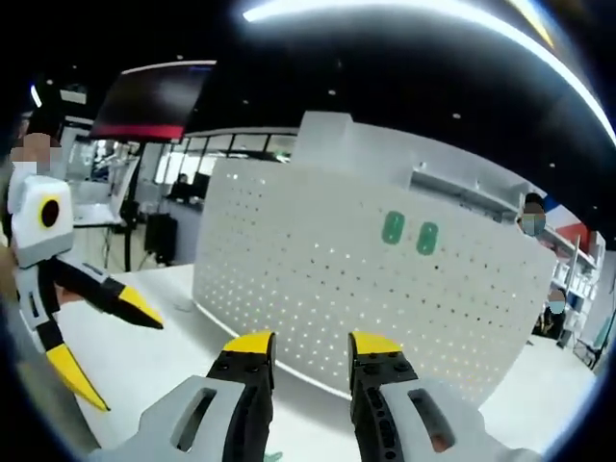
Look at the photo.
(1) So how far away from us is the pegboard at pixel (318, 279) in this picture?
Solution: Maybe 31.3 centimeters.
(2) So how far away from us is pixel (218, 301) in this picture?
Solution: Maybe 41.0 centimeters.
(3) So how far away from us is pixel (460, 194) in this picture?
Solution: Maybe 191.7 centimeters.
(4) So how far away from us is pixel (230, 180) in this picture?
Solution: Maybe 38.5 centimeters.
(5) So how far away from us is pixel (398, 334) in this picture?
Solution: Maybe 26.2 centimeters.
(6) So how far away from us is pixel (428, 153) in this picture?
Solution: Maybe 228.2 centimeters.
